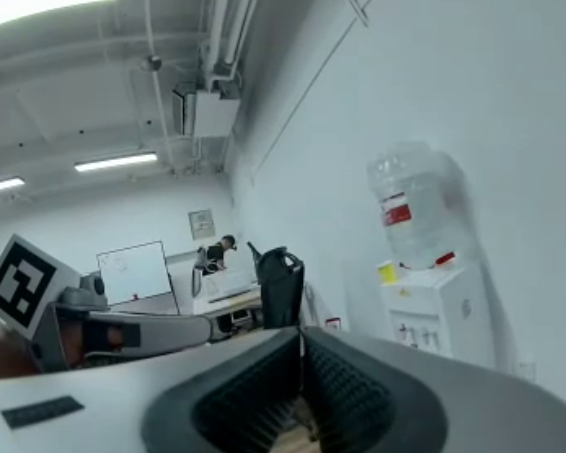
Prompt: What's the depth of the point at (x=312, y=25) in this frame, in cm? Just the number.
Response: 135.5

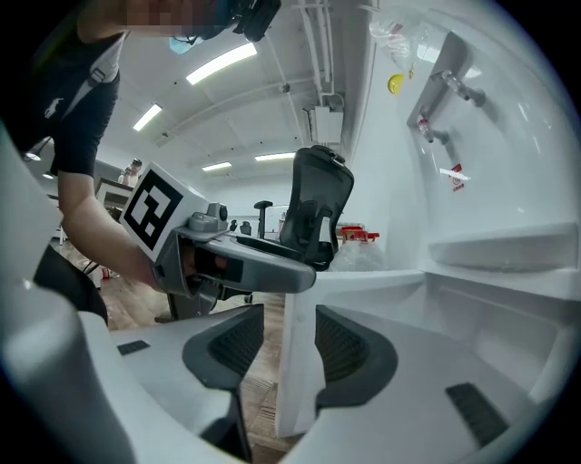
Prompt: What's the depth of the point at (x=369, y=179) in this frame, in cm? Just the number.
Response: 137.5

